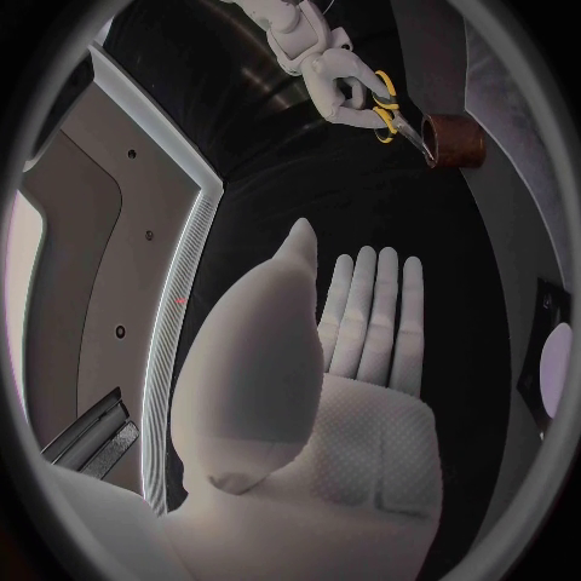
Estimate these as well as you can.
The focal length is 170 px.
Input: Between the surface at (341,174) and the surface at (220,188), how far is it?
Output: Roughly 1.32 m in a straight line.
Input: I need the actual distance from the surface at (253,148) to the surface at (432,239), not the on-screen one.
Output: About 1.50 m apart.
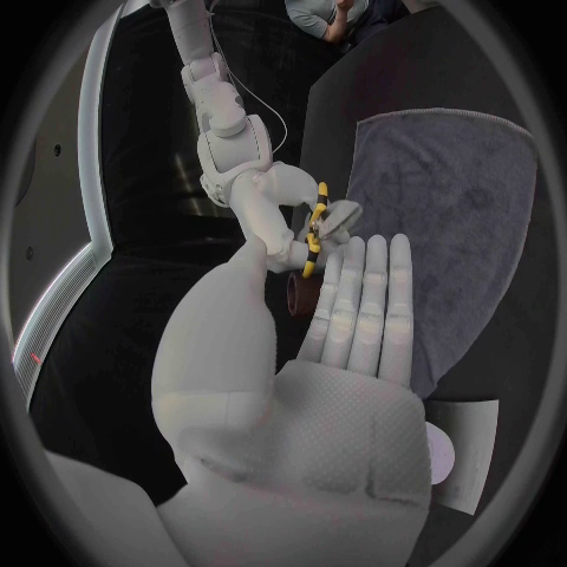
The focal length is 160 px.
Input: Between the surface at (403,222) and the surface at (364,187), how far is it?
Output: Roughly 0.11 m in a straight line.
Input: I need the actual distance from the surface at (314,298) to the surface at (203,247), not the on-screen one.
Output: About 1.30 m apart.
